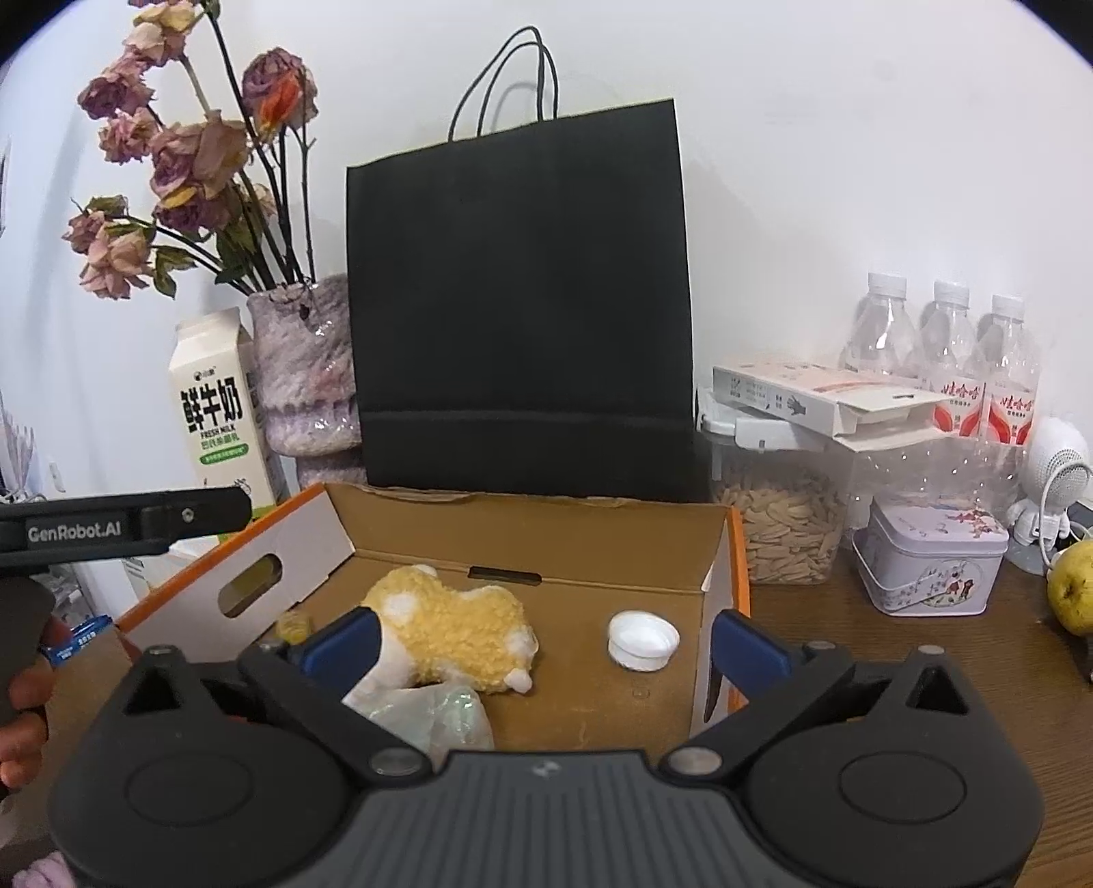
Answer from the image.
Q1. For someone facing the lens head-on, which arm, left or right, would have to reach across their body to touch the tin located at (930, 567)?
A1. right

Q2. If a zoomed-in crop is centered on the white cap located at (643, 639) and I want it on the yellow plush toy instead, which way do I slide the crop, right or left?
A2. left

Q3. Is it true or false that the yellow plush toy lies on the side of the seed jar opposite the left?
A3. false

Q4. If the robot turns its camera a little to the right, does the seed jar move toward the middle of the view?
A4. yes

